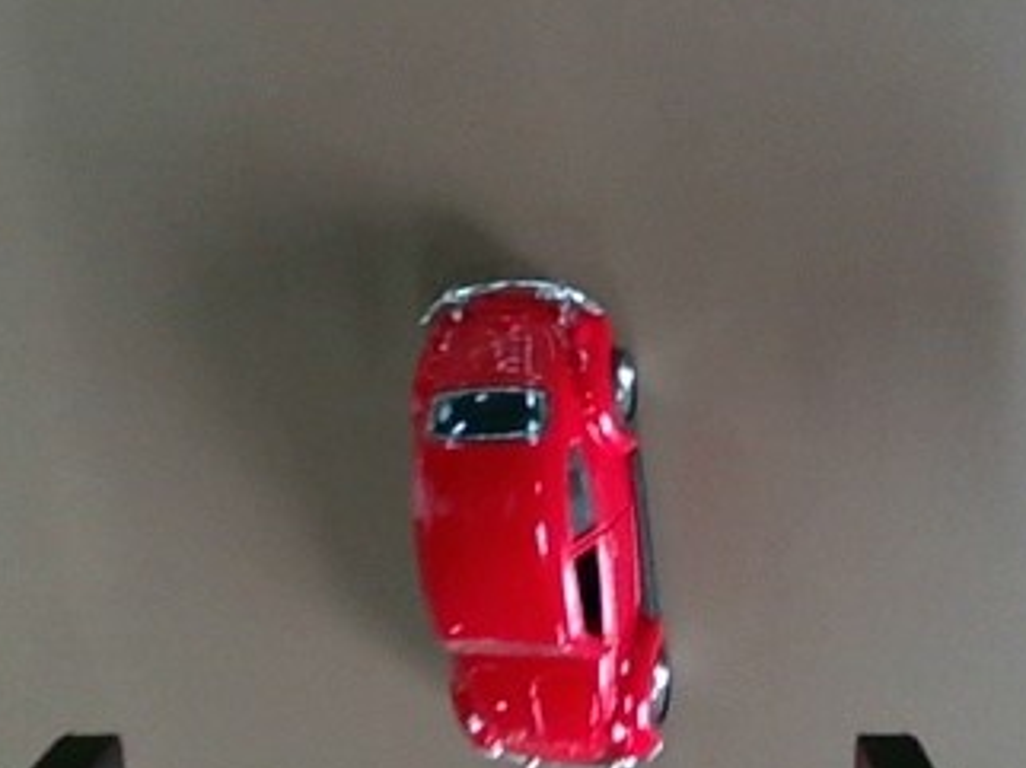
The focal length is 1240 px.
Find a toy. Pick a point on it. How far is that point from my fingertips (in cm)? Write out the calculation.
Where the fingertips would meet: pixel (493, 758), depth ≈ 16.4 cm
Toy: pixel (530, 482), depth ≈ 23.8 cm
Ahead = object depth - fingertip depth = 23.8 - 16.4 = 7.4 cm
Right of the fingertips ≈ 0.3 cm
Down from the fingertips ≈ -2.5 cm
Straight-line distance = √(ahead² + right² + down²) = √(7.4² + 0.3² + (-2.5)²) = 7.8 cm
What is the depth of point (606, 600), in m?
0.253
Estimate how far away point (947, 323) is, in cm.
24.2
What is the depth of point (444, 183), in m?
0.268
